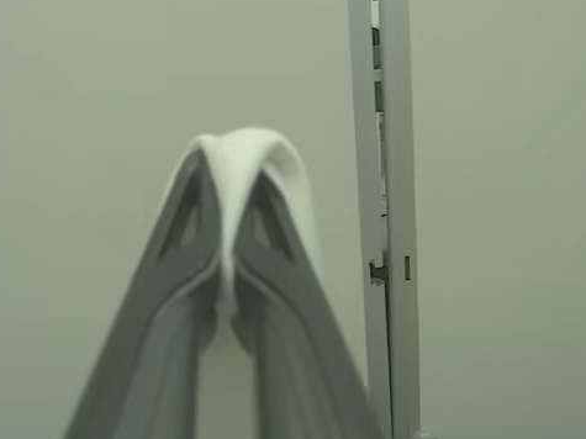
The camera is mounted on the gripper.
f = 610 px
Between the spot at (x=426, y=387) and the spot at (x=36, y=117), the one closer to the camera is the spot at (x=36, y=117).
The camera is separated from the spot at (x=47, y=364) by 76.4cm.
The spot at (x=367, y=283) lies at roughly 86.4cm from the camera.
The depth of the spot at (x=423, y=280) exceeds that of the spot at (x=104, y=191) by 14.3cm.
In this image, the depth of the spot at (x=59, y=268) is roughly 74.0cm.
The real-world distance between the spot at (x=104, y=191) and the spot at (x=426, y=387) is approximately 52.7cm.
